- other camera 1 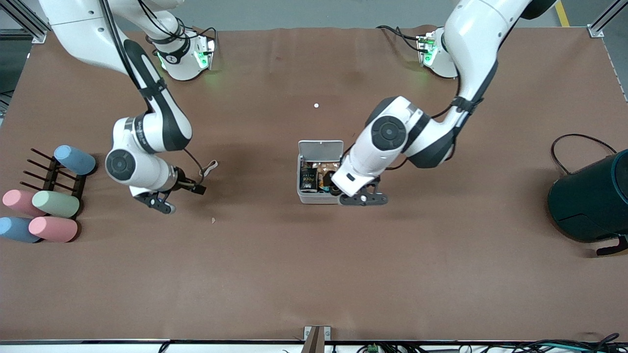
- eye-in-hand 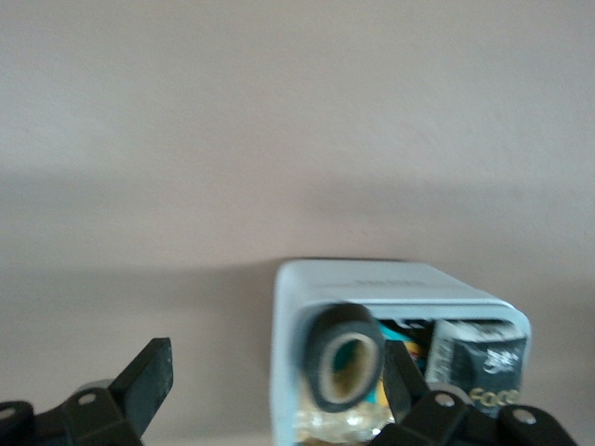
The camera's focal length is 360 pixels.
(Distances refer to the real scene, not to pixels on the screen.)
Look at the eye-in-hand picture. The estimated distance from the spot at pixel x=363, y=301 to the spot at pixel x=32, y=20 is 29.9 cm.
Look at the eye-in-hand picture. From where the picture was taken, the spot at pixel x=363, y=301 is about 21.0 cm away.
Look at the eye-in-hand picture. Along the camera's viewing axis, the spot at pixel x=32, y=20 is 25.4 cm out.
